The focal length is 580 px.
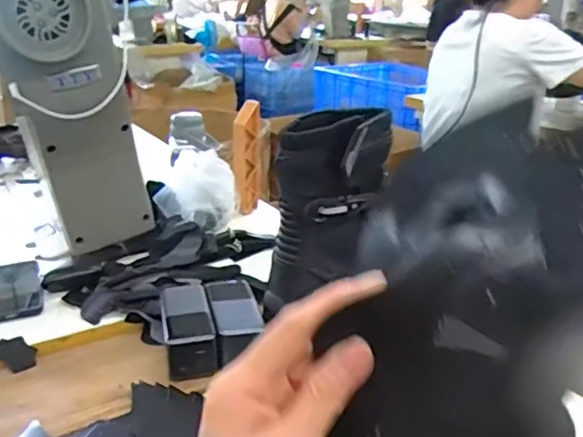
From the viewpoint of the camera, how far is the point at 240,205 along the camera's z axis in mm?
1092

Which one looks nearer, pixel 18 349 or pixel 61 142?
pixel 18 349

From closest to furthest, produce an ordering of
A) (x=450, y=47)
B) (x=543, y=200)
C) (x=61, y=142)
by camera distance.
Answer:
(x=543, y=200)
(x=61, y=142)
(x=450, y=47)

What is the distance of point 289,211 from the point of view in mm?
657

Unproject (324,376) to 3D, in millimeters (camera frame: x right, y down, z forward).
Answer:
(14, 68, 251)

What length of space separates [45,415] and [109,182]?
0.394 meters

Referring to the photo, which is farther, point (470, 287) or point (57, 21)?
point (57, 21)

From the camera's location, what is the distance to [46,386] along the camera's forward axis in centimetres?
63.3

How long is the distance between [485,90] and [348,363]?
164.6 cm

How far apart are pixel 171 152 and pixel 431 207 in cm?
87.9

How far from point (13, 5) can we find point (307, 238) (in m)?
0.444

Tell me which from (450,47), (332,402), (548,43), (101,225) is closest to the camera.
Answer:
(332,402)

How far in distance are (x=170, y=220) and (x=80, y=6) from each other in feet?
1.204

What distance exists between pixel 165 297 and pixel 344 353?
51.2 centimetres

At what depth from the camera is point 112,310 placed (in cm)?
75.2

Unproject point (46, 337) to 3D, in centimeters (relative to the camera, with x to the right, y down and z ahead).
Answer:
(-30.8, 15.0, 72.2)

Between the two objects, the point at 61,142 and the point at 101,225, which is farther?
the point at 101,225

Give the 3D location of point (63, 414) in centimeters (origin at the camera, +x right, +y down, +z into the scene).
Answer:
(-23.2, 20.0, 58.6)

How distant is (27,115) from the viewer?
773 millimetres

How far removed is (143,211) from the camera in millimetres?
933

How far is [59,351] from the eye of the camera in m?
0.696

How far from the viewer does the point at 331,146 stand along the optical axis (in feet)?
1.988

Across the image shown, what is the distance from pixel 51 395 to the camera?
61.6cm
